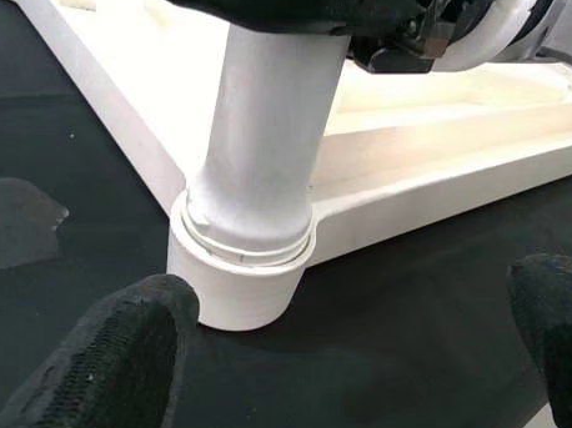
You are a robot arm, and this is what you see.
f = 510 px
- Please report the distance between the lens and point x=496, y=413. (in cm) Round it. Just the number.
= 20
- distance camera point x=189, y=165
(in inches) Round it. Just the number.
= 8
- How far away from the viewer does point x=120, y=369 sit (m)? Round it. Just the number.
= 0.07
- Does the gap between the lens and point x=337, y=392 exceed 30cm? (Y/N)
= N
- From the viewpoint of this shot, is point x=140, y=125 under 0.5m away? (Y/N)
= Y
